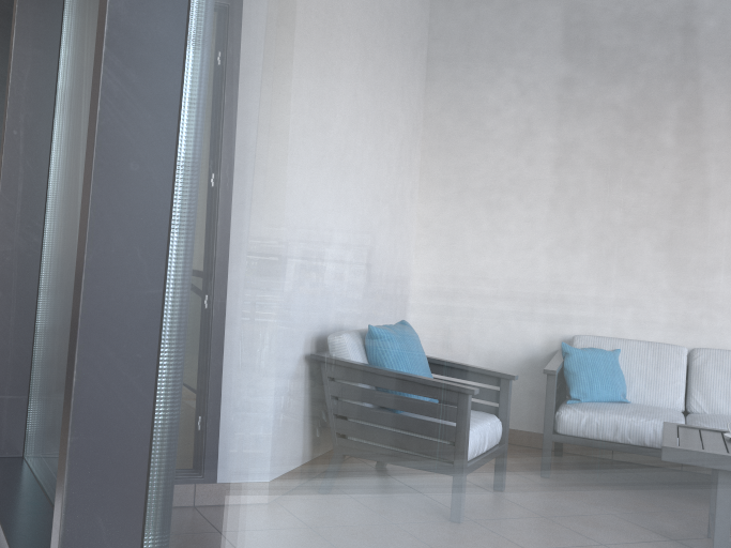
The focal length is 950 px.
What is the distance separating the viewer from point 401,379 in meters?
0.77

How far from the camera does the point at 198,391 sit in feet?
4.03

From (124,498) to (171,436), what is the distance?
0.49ft

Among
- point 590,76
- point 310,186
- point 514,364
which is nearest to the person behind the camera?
point 590,76

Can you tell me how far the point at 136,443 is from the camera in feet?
4.56

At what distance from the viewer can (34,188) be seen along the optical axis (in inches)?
97.4

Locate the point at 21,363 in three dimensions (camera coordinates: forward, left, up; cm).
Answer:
(248, 91, -24)

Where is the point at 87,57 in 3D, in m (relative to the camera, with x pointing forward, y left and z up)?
(2.14, 0.64, 0.50)

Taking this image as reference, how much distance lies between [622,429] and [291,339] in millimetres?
478

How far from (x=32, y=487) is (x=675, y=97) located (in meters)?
2.02

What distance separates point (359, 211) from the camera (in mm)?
859

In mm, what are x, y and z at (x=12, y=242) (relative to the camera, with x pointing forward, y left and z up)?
(2454, 933, 83)

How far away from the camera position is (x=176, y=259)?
53.7 inches

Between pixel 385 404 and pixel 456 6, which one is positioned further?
pixel 385 404

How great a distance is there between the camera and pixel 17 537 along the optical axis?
1832mm

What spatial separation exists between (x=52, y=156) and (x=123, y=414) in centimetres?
129

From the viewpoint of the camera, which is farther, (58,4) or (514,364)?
(58,4)

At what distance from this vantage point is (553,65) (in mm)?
625

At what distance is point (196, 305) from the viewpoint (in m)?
1.26

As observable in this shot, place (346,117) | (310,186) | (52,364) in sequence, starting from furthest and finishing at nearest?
(52,364) → (310,186) → (346,117)

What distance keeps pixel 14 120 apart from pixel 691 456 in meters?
2.28

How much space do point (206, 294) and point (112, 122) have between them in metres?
0.31

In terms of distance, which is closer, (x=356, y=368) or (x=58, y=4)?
(x=356, y=368)
